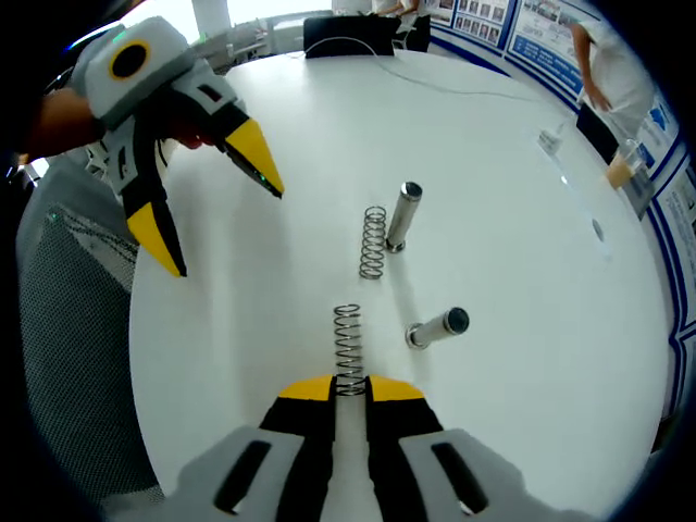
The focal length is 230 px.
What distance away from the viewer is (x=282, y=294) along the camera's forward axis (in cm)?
14.7

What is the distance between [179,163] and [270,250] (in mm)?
203

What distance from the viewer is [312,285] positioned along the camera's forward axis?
150 mm

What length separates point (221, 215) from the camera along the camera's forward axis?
172mm

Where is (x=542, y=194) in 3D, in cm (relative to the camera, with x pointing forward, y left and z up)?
(20.1, -23.7, 9.3)

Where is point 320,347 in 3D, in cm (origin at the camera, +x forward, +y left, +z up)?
(13.4, 1.9, -4.9)

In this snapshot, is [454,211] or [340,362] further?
[454,211]

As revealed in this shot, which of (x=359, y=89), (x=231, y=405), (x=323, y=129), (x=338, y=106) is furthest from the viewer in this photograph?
(x=359, y=89)

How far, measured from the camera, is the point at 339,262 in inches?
6.17

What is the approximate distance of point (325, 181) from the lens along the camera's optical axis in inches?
7.35

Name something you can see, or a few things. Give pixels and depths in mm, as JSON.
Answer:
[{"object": "spring", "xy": [348, 348], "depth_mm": 135}, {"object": "pin", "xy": [402, 215], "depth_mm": 125}, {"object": "table", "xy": [522, 327], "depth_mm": 140}]

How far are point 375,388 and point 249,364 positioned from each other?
0.274 feet

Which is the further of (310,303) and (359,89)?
(359,89)

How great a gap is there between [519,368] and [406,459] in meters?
0.14

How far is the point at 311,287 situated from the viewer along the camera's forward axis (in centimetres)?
14.9

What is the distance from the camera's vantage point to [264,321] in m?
0.14

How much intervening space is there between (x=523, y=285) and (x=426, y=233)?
0.10 metres

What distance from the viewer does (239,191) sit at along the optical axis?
7.17 inches
